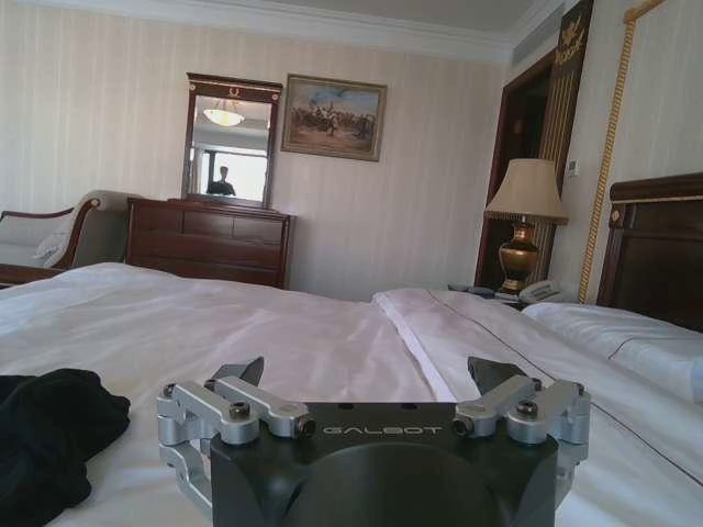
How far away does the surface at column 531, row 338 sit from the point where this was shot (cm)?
Roughly 94.6 cm from the viewpoint.

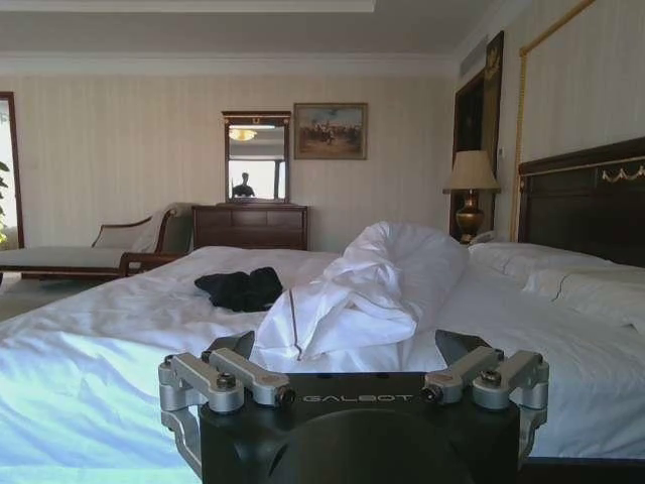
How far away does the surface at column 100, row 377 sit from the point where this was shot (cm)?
Roughly 81.8 cm from the viewpoint.

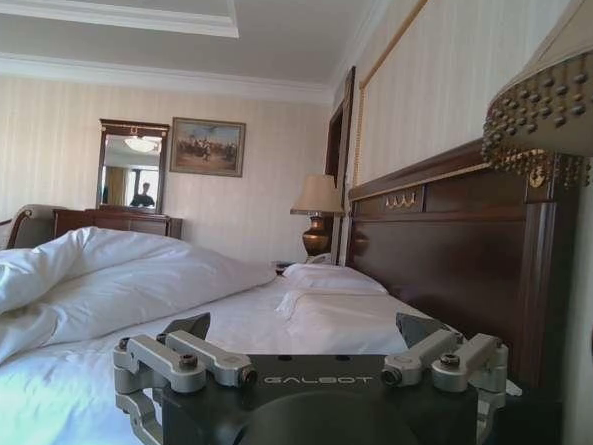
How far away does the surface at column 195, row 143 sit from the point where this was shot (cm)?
Roughly 433.8 cm from the viewpoint.

